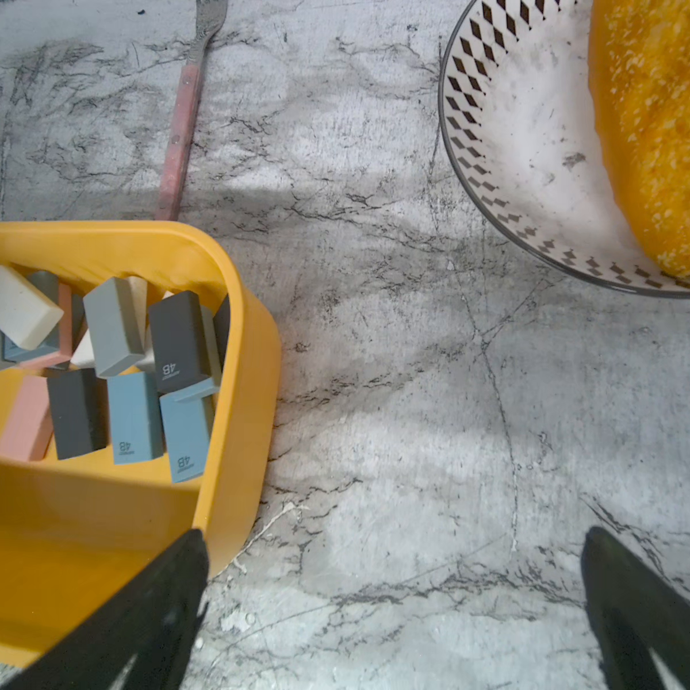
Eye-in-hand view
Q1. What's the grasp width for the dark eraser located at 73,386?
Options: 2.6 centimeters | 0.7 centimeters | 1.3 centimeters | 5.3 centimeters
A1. 2.6 centimeters

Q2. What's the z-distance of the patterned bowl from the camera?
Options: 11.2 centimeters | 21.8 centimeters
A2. 21.8 centimeters

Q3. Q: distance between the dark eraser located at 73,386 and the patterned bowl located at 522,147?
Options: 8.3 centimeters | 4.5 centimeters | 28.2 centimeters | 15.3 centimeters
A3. 28.2 centimeters

